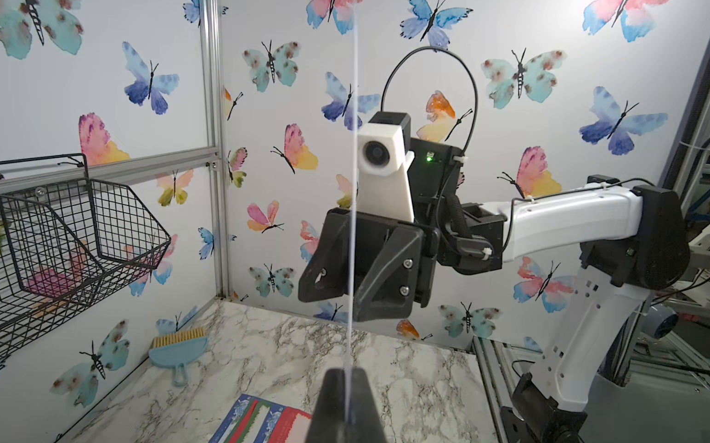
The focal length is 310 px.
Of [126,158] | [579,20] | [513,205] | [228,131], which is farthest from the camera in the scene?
[228,131]

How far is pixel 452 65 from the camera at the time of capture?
66.6 centimetres

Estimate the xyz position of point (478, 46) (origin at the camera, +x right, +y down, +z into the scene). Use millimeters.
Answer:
(258, -345, 646)

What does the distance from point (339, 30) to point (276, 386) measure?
735 millimetres

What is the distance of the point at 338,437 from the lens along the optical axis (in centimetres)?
6.8

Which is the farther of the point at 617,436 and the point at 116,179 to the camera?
the point at 617,436

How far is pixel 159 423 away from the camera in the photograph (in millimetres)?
537

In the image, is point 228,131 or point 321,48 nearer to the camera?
point 321,48

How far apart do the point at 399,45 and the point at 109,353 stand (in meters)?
0.837

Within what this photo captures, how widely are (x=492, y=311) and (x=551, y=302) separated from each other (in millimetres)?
139

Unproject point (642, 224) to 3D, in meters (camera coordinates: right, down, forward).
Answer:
(0.334, 0.002, 0.378)

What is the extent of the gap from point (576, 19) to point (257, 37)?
67.2cm

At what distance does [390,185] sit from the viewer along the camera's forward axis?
229mm

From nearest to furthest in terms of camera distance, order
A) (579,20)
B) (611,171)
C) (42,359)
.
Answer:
(42,359) < (579,20) < (611,171)

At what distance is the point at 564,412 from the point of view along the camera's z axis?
0.473 metres

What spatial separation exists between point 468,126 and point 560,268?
394 mm

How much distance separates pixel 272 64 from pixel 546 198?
64.4 centimetres

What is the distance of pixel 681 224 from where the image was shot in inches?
14.79

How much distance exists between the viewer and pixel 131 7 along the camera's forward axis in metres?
0.510

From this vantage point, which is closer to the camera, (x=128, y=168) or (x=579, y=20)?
(x=128, y=168)

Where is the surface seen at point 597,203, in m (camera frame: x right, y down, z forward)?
(0.276, -0.021, 0.368)

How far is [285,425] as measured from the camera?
0.566 meters

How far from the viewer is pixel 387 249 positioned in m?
0.218
